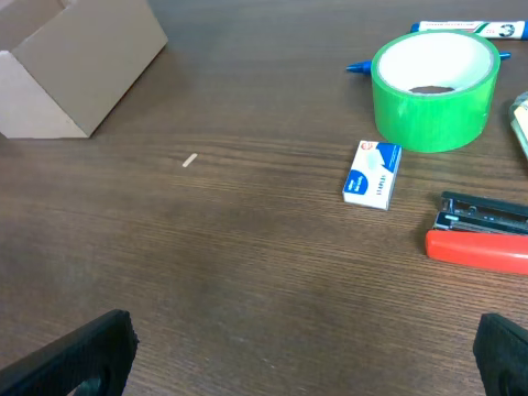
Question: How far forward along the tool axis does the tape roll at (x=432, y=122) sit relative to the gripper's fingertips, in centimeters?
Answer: 18.0

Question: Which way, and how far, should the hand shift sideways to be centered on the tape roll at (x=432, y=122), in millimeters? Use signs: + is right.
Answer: +89

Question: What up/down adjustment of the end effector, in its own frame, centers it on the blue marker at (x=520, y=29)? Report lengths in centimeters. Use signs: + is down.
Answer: -7.7

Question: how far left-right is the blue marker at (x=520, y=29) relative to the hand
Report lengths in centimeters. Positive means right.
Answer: +19.6

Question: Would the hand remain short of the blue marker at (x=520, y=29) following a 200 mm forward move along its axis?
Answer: Yes.

